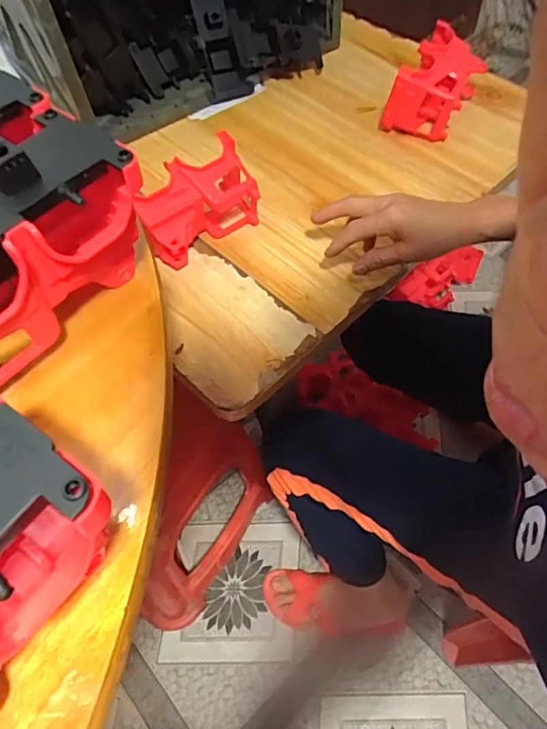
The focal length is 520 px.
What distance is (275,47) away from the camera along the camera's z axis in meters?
0.728

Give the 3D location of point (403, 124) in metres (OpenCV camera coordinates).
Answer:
(0.176, -0.326, 0.704)

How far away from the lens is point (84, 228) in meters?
0.323

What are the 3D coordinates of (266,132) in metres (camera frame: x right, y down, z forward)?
(-0.010, -0.327, 0.730)

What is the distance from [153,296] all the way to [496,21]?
2304mm

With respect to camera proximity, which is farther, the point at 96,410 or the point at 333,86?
the point at 333,86

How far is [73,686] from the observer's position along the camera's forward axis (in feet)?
0.715

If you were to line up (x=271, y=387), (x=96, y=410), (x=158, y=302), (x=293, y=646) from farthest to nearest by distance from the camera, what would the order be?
(x=293, y=646)
(x=271, y=387)
(x=158, y=302)
(x=96, y=410)

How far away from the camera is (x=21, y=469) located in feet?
0.571

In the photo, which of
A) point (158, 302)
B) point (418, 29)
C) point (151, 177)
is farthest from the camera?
point (418, 29)

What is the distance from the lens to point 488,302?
1.240 meters

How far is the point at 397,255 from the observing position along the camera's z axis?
0.504 m

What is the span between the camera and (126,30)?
0.700m

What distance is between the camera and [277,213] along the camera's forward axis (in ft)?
2.059

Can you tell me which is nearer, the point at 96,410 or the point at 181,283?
the point at 96,410

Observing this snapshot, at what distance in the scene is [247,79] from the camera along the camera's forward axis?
0.764 meters

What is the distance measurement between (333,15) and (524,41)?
165.6 cm

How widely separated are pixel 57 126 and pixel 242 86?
0.562 m

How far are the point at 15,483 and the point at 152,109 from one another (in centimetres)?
68.9

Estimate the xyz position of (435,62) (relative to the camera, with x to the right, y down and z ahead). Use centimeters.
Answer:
(20.7, -38.6, 66.3)

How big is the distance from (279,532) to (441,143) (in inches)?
27.45

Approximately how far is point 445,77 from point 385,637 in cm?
83.8
